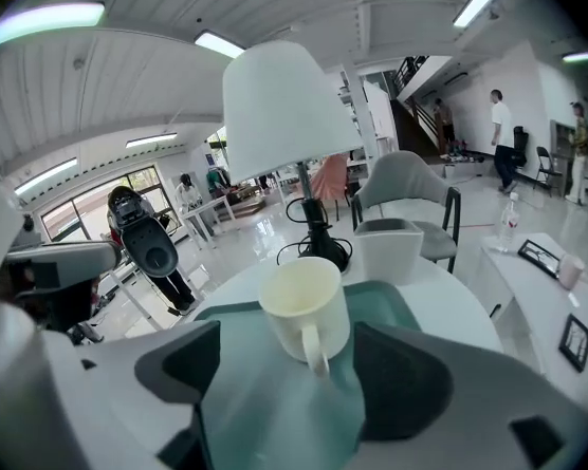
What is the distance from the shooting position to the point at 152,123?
2092 mm

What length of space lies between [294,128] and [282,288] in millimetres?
171

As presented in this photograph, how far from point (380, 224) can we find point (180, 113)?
4255 mm

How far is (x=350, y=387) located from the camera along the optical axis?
0.379 ft

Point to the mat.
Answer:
(257, 431)

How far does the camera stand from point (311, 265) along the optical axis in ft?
0.528

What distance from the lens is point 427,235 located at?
691 millimetres

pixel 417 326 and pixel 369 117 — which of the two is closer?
pixel 417 326

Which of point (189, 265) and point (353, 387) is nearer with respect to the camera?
point (353, 387)

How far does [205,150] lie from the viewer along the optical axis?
14.873ft

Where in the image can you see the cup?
[306,304]

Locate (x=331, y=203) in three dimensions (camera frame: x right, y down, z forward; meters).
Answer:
(0.683, -0.578, 2.864)

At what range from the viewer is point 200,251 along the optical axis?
109.84 inches

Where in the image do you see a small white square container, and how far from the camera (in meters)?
(387, 249), 0.197 meters

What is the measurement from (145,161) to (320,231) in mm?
5495

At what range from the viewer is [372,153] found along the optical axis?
276.1 centimetres

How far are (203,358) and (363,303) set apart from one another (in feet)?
0.692

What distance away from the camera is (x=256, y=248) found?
219.8 cm

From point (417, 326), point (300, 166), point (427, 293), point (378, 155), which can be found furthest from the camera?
point (378, 155)

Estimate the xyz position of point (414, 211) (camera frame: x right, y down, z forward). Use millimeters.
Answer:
(669, -136, 785)
